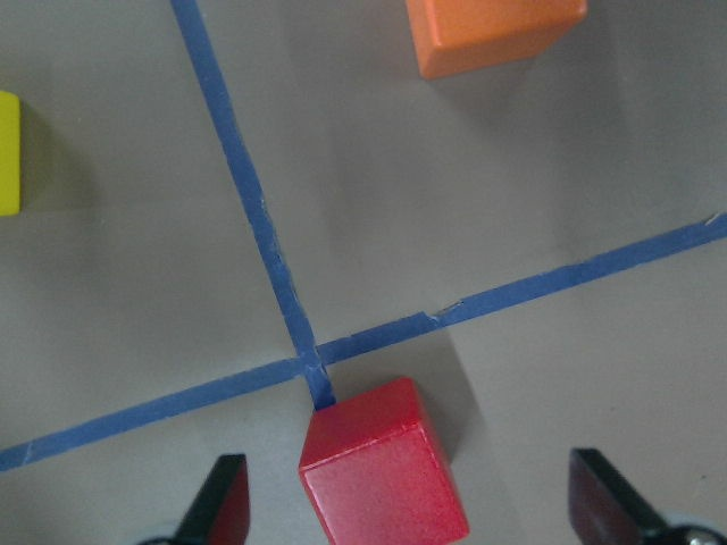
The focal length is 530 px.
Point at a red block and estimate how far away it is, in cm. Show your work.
Location: (375, 468)
Endpoints: (313, 505), (443, 453)
Apparent span = √((443 − 313)² + (505 − 453)²) = 140 px
Real span ≈ 5.1 cm
Depth = focal length × real span ÷ apparent span = 530 × 5.1 ÷ 140 = 19.3 cm
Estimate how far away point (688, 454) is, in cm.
23.6
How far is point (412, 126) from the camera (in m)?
0.217
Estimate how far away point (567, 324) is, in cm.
22.8
